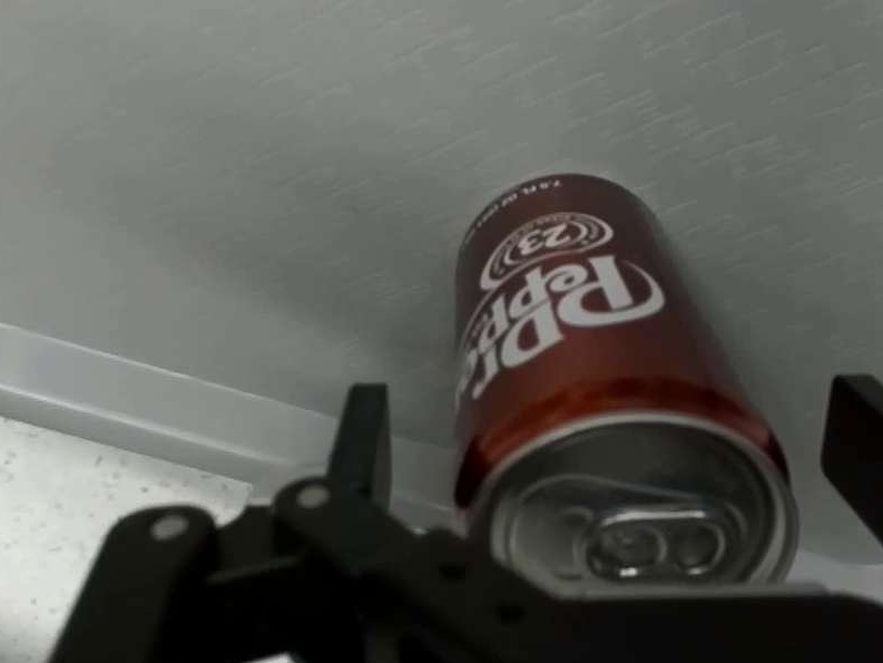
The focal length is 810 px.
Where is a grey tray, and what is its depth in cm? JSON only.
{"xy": [143, 147], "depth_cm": 20.7}
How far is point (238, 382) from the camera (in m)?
0.243
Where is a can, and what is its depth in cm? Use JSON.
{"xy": [622, 476], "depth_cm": 13.1}
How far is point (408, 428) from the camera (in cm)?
25.0
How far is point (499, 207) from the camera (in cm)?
20.1
